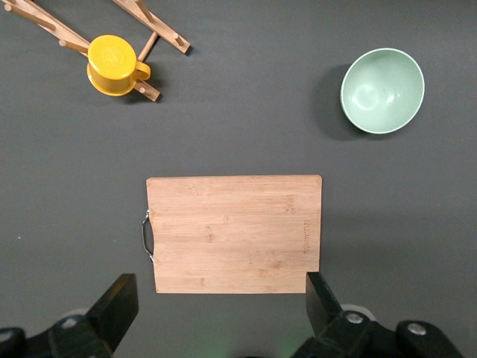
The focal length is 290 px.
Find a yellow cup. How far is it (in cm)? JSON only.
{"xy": [115, 70], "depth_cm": 42.4}
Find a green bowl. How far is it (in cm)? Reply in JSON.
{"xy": [381, 95], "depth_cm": 50.8}
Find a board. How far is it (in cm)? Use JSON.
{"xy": [241, 234], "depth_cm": 56.3}
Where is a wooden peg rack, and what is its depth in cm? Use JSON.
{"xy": [47, 24], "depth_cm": 43.6}
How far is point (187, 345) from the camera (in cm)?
62.4
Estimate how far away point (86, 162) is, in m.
0.558
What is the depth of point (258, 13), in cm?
50.2
